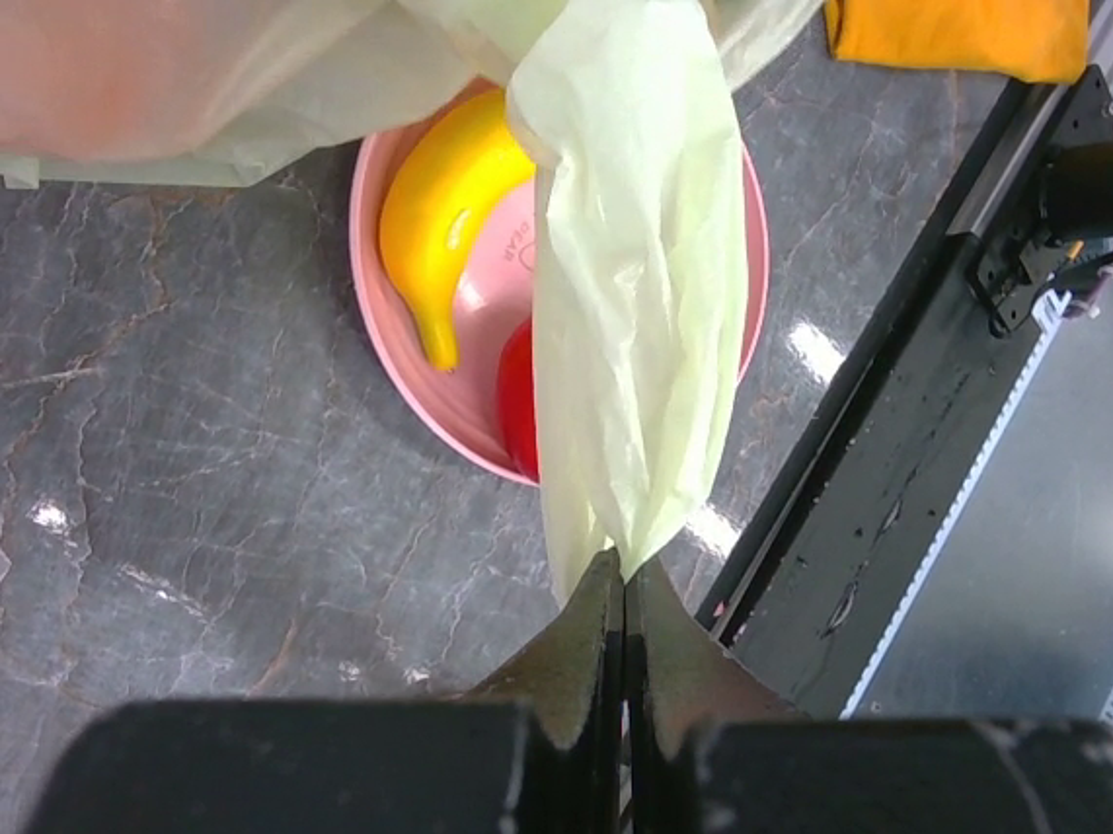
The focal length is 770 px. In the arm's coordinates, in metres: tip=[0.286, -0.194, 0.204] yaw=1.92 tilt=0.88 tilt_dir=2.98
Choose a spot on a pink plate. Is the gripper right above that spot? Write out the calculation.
Pink plate: pixel (453, 400)
Spot straight below the gripper: (387, 459)
Gap right in the picture ≈ 0.025 m
Gap up in the picture ≈ 0.024 m
Picture right, in the arm's axes = (cos(yaw), sin(yaw)) = (cos(1.92), sin(1.92)) = (-0.342, 0.940)
Picture up, in the arm's axes = (-sin(yaw), cos(yaw)) = (-0.940, -0.342)
Move = gap right * picture right + gap up * picture up = 0.025 * (-0.342, 0.940) + 0.024 * (-0.940, -0.342) = (-0.031, 0.015) m
Target = tip + move = (0.286, -0.194) + (-0.031, 0.015) = (0.255, -0.179) m
Distance to move = sqrt((-0.031)^2 + 0.015^2) = 0.034 m
Lined up (within 0.02 m)? 0.034 >= 0.02, so no
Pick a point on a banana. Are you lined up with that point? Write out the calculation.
Banana: pixel (464, 164)
Spot straight below the gripper: (387, 459)
Gap right in the picture ≈ 0.022 m
Gap up in the picture ≈ 0.111 m
Picture right, in the arm's axes = (cos(yaw), sin(yaw)) = (cos(1.92), sin(1.92)) = (-0.342, 0.940)
Picture up, in the arm's axes = (-sin(yaw), cos(yaw)) = (-0.940, -0.342)
Move = gap right * picture right + gap up * picture up = 0.022 * (-0.342, 0.940) + 0.111 * (-0.940, -0.342) = (-0.112, -0.017) m
Target = tip + move = (0.286, -0.194) + (-0.112, -0.017) = (0.174, -0.211) m
Distance to move = sqrt((-0.112)^2 + (-0.017)^2) = 0.113 m
Lined up (within 0.02 m)? 0.113 >= 0.02, so no
